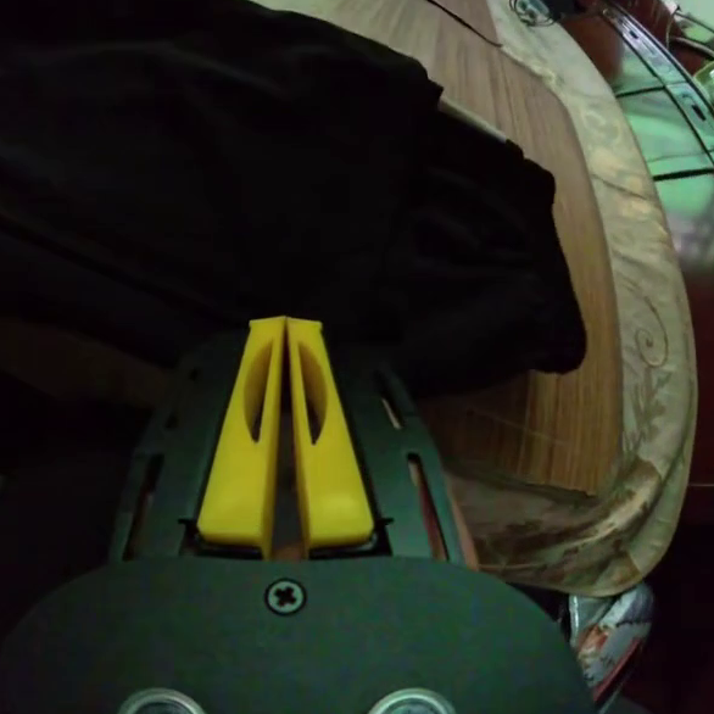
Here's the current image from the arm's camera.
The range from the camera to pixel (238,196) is 15.3 cm.
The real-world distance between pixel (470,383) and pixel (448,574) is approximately 15.4 cm.
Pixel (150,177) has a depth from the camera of 13.4 cm.
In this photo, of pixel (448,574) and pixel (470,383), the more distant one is pixel (470,383).
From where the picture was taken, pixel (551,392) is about 26.1 cm away.
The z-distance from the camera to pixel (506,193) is 22.2 cm.
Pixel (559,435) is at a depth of 25.7 cm.
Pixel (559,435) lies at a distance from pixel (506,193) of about 19.4 cm.
